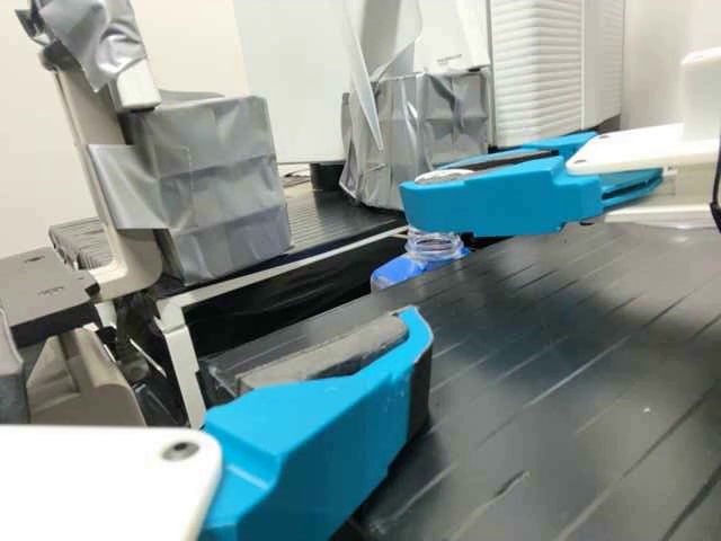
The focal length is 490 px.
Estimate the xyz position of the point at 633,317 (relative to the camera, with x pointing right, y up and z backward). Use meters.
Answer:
(0.116, -0.020, -0.210)

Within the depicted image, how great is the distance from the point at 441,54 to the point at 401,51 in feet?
0.17

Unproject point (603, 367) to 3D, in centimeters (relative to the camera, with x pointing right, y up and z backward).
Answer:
(8.6, -3.5, -17.7)

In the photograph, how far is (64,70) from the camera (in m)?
0.29

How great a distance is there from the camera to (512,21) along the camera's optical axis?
455mm

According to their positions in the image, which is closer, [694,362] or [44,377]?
[694,362]

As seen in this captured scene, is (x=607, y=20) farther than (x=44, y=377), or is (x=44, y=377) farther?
(x=607, y=20)

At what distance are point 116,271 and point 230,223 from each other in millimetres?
79

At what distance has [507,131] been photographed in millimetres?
488

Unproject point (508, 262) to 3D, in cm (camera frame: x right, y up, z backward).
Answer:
(9.0, 0.5, -29.9)

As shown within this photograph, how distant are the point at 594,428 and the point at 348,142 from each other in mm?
435

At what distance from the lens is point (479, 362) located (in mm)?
191

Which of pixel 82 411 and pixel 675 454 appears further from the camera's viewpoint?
pixel 82 411

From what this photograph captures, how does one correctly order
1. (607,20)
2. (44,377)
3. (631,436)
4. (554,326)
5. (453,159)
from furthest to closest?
1. (607,20)
2. (453,159)
3. (44,377)
4. (554,326)
5. (631,436)

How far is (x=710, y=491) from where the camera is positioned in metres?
0.12

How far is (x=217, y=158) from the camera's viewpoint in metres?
0.33

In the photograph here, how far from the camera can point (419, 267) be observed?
1.090 feet

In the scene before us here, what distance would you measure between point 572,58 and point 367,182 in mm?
260

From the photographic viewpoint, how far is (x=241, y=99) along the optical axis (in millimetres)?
334

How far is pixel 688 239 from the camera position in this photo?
296 millimetres

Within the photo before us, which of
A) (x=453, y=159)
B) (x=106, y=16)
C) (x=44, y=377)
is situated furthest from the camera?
(x=453, y=159)

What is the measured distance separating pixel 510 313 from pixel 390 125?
0.26m

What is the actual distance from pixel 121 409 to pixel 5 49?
0.86 metres
